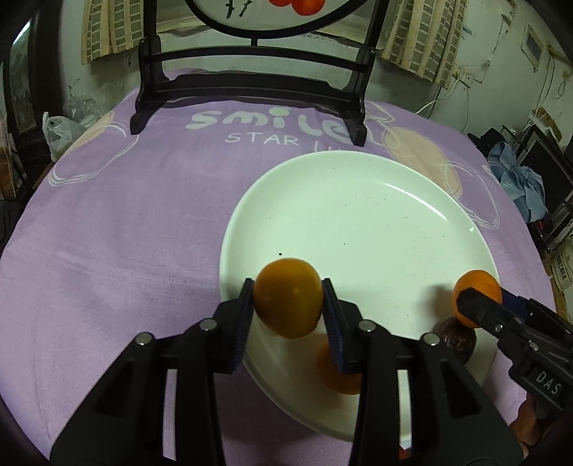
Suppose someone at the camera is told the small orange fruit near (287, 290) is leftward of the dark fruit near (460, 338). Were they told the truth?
Yes.
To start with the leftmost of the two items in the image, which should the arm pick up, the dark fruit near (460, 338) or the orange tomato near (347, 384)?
The orange tomato.
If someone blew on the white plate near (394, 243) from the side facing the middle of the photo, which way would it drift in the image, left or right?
Right.
